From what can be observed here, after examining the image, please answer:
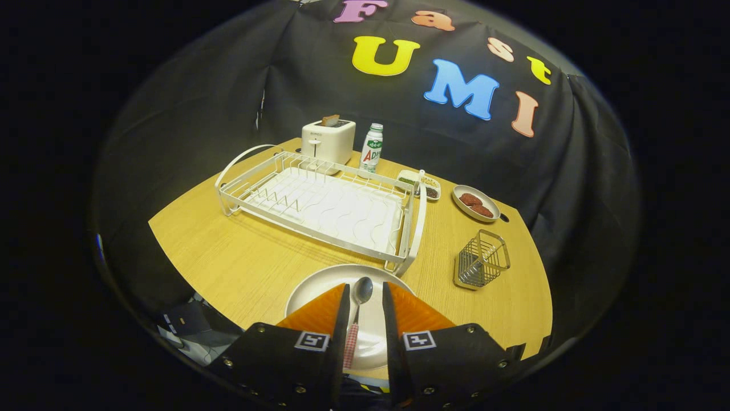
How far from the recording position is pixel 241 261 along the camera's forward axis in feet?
0.876

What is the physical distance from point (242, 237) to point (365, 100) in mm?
830

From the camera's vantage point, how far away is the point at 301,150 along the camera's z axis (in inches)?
19.51

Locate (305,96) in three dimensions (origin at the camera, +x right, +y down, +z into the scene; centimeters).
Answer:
(-33.4, -69.9, 75.7)

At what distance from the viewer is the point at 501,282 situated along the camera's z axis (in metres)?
0.333

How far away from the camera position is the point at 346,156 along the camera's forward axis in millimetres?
598

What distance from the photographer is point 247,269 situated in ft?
0.850

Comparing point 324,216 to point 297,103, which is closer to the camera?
point 324,216

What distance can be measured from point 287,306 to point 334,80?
1023mm

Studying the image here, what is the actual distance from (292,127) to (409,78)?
0.678 m

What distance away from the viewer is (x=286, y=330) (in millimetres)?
65

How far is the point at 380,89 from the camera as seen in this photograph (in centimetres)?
69.4

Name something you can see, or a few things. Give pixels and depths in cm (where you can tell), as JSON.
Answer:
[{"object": "wire basket", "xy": [482, 260]}, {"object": "empty white dish rack", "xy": [319, 202], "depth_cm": 42.8}, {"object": "spoon", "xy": [361, 291]}, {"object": "wooden counter", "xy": [239, 257], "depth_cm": 27.3}, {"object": "white plate", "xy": [319, 282], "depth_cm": 25.2}]

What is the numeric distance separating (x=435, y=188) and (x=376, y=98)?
570 mm

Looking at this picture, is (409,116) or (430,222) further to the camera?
(409,116)

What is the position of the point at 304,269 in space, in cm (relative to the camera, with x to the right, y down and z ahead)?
(-10.9, 10.9, 28.9)

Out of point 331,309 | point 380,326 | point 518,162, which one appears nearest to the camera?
point 331,309

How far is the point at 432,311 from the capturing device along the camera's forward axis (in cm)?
9.5
